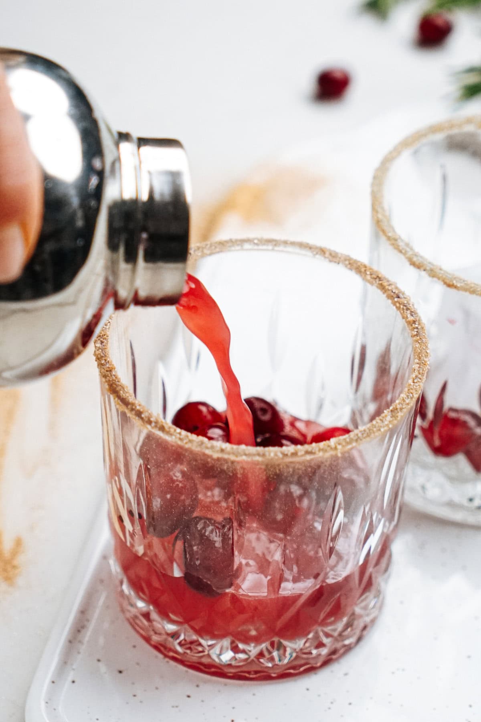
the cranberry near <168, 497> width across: 1.4 cm.
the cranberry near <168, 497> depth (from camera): 34.4 cm.
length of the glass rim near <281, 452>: 8.2 cm.
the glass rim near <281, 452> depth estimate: 32.0 cm.
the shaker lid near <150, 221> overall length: 3.8 cm.
